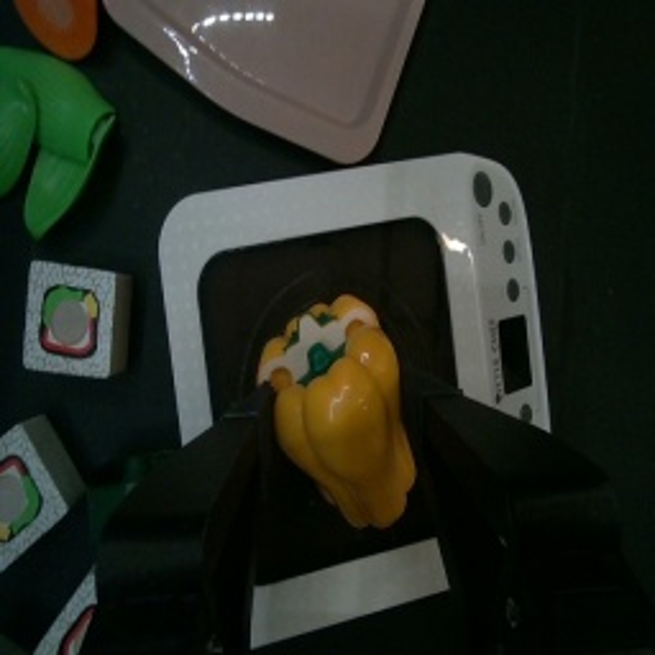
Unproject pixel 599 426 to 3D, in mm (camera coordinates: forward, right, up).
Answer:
(217, 148, -39)

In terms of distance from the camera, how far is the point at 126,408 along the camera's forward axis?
19.2 centimetres

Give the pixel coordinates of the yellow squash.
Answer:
(349, 415)

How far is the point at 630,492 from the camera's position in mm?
219

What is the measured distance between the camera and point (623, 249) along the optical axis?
217mm

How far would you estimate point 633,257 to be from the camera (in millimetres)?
218

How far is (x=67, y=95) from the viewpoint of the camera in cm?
17.8

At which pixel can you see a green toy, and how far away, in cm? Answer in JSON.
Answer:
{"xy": [52, 142], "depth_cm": 17.8}

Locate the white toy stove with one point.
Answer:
(211,244)

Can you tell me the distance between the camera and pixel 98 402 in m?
0.191

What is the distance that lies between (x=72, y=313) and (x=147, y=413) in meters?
0.047

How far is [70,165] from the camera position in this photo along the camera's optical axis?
0.180m

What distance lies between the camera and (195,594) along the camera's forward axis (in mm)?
70

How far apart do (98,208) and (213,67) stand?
74 mm

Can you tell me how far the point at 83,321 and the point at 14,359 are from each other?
0.043 m

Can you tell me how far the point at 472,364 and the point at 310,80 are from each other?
0.128 metres

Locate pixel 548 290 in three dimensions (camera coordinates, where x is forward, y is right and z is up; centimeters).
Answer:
(21.2, 11.7, 1.6)
